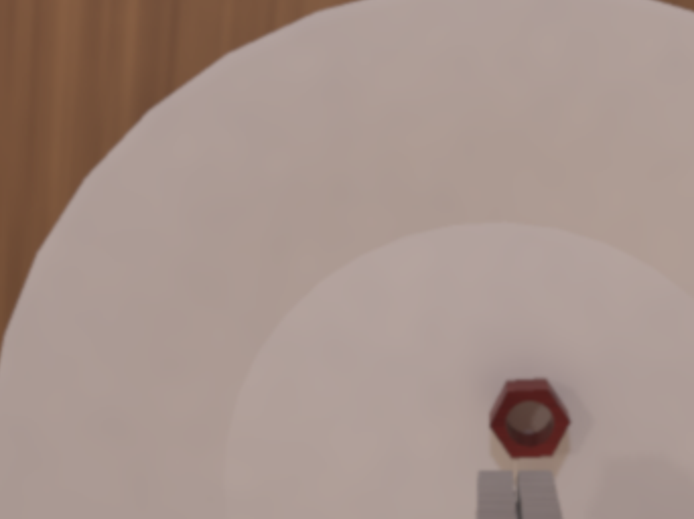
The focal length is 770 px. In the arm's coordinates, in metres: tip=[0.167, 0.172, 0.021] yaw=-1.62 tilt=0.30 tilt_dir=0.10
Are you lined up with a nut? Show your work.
Nut: pixel (538, 438)
Spot straight below the gripper: (510, 450)
Error right in the image: about 0.007 m
Error up in the image: about 0.001 m
Image right, in the arm's axes = (cos(yaw), sin(yaw)) = (cos(-1.62), sin(-1.62)) = (-0.049, -0.999)
Image up, in the arm's axes = (-sin(yaw), cos(yaw)) = (0.999, -0.049)
Move = error right * image right + error up * image up = 0.007 * (-0.049, -0.999) + 0.001 * (0.999, -0.049) = (0.001, -0.007) m
New position = tip + move = (0.167, 0.172) + (0.001, -0.007) = (0.168, 0.165) m
Distance to move = sqrt(0.001^2 + (-0.007)^2) = 0.007 m
Lined up (within 0.02 m)? 0.007 < 0.02, so yes
